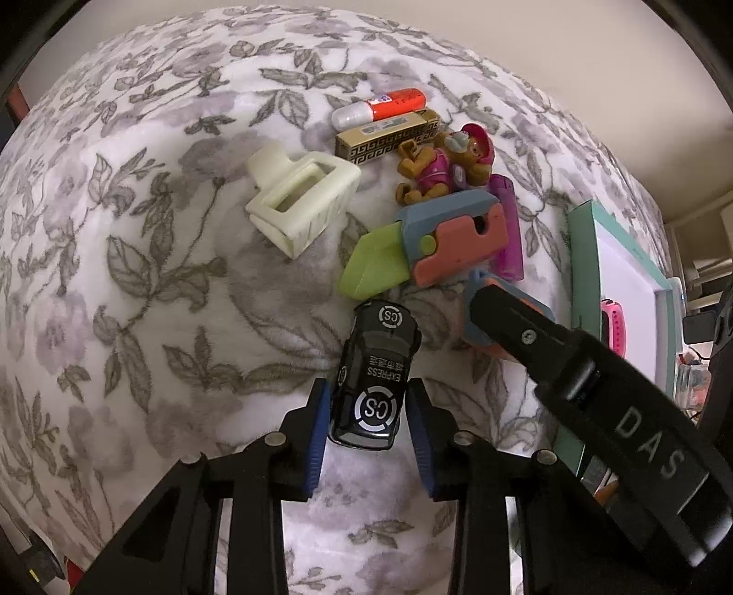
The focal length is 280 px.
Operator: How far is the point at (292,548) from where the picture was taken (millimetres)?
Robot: 111 mm
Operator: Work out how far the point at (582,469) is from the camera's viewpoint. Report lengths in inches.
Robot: 5 in
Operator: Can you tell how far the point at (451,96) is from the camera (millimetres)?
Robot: 189 mm
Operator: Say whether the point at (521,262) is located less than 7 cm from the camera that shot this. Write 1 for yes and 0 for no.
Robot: 0
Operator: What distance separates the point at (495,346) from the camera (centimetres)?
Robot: 11 cm
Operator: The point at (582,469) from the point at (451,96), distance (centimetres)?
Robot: 32 cm
